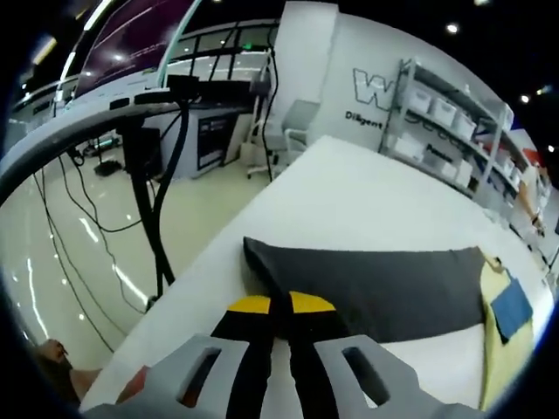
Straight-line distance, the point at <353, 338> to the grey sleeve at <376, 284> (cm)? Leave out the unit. 11.6
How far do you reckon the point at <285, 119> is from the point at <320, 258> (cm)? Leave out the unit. 214.8
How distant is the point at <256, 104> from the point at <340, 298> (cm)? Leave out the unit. 240.0
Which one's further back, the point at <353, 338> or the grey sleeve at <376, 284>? grey sleeve at <376, 284>
